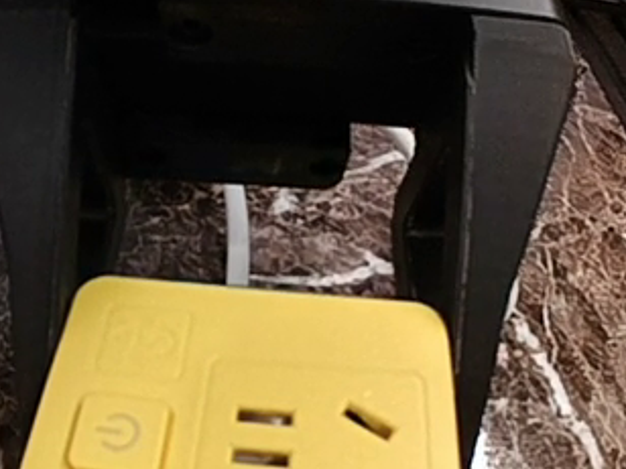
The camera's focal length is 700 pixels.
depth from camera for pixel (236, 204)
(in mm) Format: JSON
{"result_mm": 250}
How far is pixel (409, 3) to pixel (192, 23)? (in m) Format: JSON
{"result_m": 0.037}
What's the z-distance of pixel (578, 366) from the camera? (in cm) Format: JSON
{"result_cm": 21.8}
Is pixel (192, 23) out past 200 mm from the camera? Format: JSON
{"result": false}
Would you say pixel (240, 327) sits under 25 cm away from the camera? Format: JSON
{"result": true}
